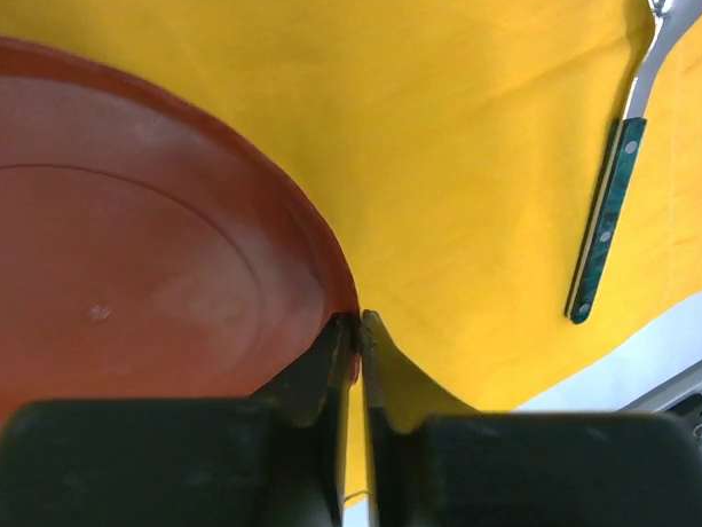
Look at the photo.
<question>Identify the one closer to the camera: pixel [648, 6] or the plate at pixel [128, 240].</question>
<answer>plate at pixel [128, 240]</answer>
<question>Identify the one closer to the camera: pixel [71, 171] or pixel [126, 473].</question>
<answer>pixel [126, 473]</answer>
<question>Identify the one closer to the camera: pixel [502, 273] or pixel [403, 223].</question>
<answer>pixel [403, 223]</answer>
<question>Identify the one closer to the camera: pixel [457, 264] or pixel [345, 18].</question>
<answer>pixel [345, 18]</answer>
